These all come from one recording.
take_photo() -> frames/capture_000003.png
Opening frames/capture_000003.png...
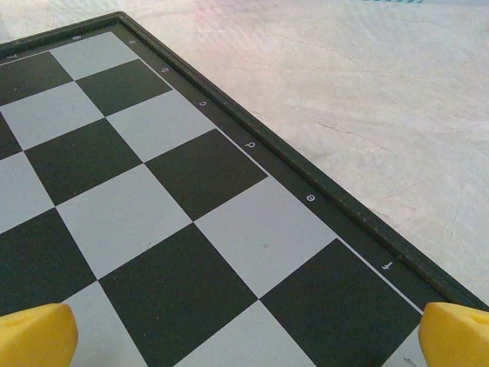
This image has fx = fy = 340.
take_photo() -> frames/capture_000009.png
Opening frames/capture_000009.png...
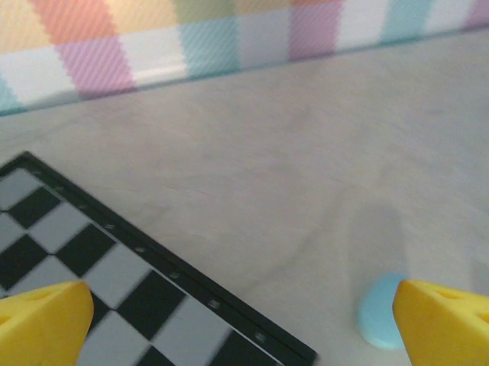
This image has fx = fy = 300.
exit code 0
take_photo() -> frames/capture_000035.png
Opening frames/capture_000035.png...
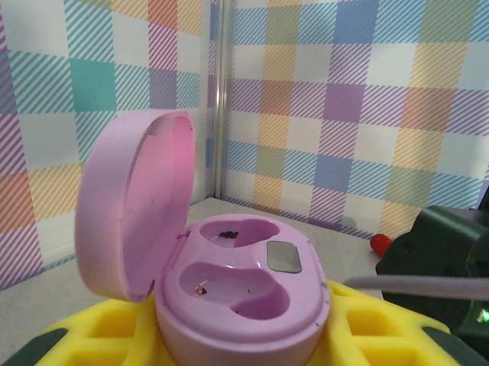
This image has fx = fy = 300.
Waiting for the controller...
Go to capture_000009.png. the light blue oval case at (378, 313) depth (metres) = 0.225
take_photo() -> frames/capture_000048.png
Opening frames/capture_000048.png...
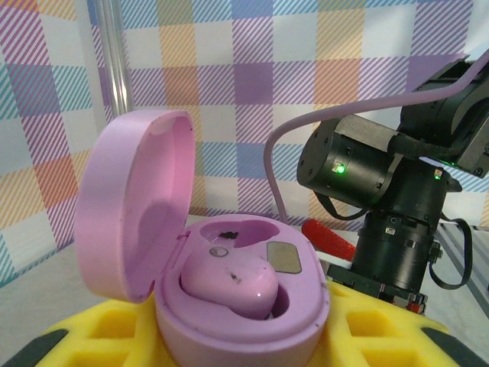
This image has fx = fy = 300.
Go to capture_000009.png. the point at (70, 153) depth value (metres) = 0.389
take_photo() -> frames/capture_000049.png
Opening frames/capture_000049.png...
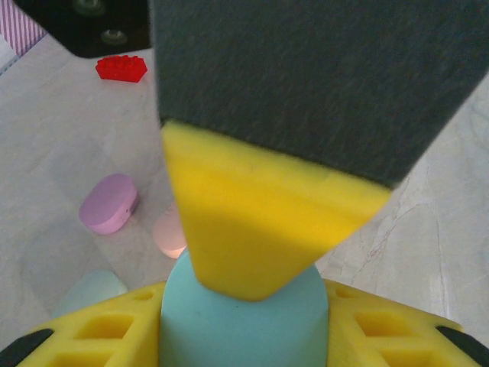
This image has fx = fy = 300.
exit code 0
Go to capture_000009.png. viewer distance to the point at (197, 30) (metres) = 0.450
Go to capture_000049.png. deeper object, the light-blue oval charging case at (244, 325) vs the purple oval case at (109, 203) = purple oval case
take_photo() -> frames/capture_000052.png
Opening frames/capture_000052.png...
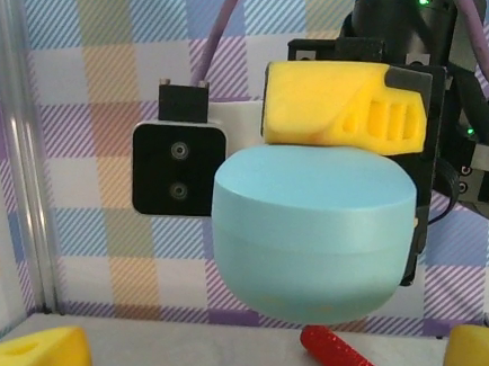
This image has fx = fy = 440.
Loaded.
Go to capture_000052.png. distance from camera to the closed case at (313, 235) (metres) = 0.071
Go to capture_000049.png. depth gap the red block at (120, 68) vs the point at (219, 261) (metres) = 0.361
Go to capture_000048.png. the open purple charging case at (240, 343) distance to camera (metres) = 0.052
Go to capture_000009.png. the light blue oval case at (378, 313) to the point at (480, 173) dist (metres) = 0.229
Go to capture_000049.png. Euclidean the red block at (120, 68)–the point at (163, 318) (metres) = 0.427
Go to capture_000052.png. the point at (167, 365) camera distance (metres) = 0.585
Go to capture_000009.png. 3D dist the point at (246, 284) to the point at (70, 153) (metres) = 0.288
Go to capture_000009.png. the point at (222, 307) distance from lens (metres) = 0.218
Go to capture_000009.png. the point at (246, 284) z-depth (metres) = 0.270
